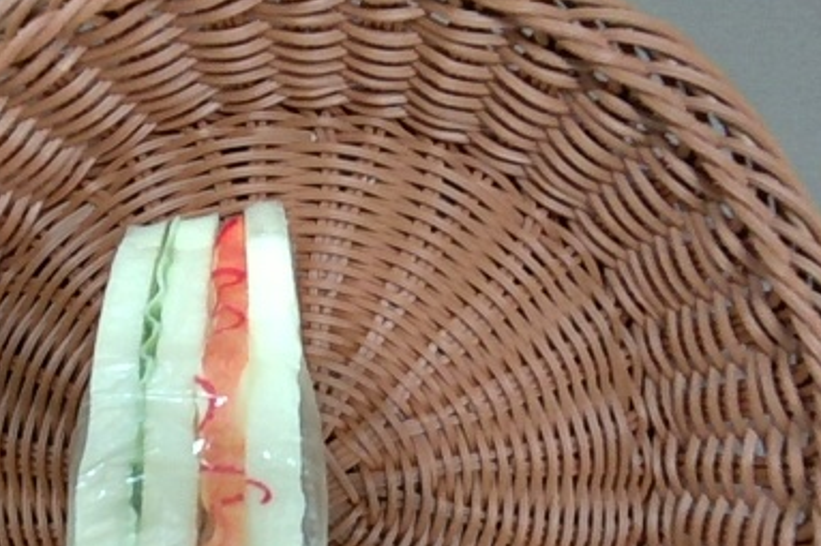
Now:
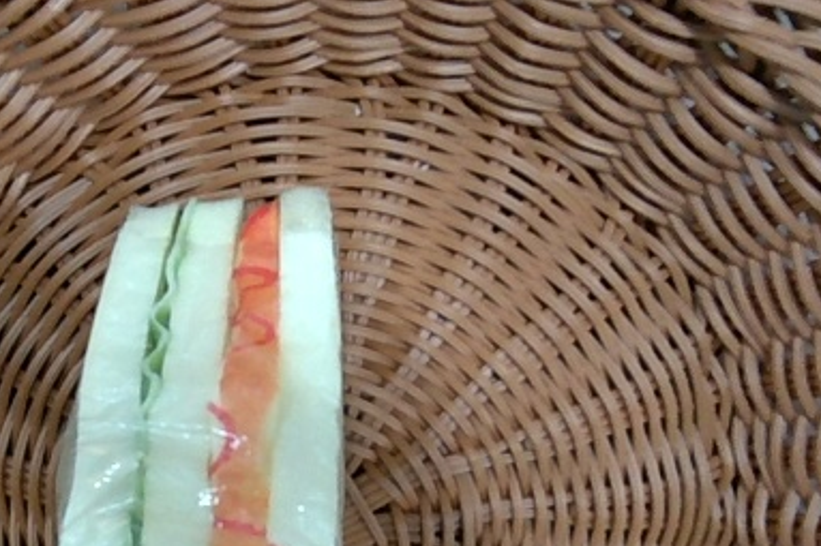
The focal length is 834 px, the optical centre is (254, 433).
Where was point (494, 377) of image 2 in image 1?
[439, 352]
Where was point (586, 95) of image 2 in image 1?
[498, 116]
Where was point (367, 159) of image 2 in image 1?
[324, 176]
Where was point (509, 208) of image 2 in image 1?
[443, 211]
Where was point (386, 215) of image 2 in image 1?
[342, 222]
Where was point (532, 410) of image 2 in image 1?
[473, 378]
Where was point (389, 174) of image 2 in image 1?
[342, 188]
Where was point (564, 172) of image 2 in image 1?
[488, 179]
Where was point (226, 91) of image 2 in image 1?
[203, 126]
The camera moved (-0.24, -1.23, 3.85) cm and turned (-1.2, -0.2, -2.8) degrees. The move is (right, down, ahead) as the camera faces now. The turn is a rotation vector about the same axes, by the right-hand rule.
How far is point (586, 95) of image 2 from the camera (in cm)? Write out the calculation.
In image 1: (498, 116)
Lens distortion: small
With the camera's turn undone = (498, 116) rotated by (1.2, 0.2, 2.8) degrees = (519, 108)
Shift in x = 519 - 586 = -67 px
Pixels from centre = 519 - 254 = 265 px
Depth = (focal length · move right - pixels from centre · move ahead) / shift = (834 · (-0.24) - 265 · 3.85) / (-67) = (-200.16 - 1020.25) / (-67) = -1220.41 / (-67) = 18.2 cm
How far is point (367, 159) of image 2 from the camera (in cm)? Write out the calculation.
In image 1: (324, 176)
Lens distortion: small
With the camera's turn undone = (324, 176) rotated by (1.2, 0.2, 2.8) degrees = (340, 161)
Shift in x = 340 - 367 = -27 px
Pixels from centre = 340 - 254 = 86 px
Depth = (focal length · move right - pixels from centre · move ahead) / shift = (834 · (-0.24) - 86 · 3.85) / (-27) = (-200.16 - 331.1) / (-27) = -531.26 / (-27) = 19.7 cm
